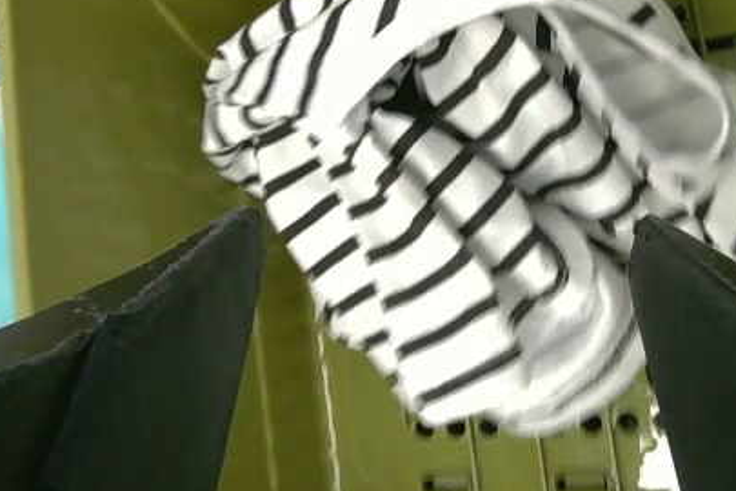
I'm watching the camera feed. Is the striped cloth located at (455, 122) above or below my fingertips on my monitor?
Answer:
Above
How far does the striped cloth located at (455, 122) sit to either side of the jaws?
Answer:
0.4 cm to the right
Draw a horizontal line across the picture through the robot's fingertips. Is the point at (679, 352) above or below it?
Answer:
Below
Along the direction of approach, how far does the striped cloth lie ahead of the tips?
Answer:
Approx. 8.7 cm
